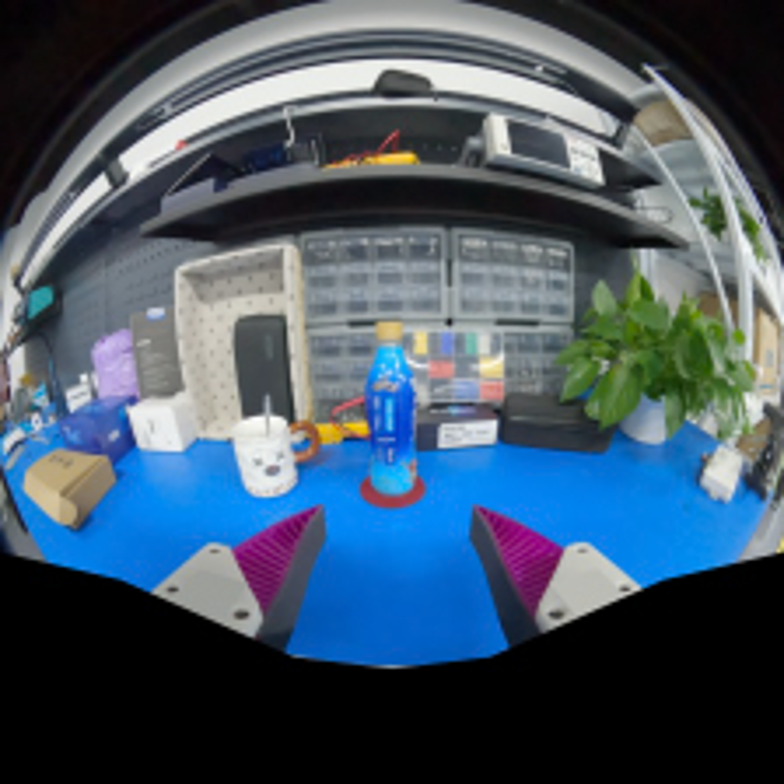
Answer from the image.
Which direction, right or left, would the white cup at column 267, row 460 need to go to end up on the other side of the blue bottle at column 390, row 397 as seen by the camera? Answer: right
With columns numbered from the left edge, is the column shift that would bring the white cup at column 267, row 460 to the centre positive or negative? Answer: positive
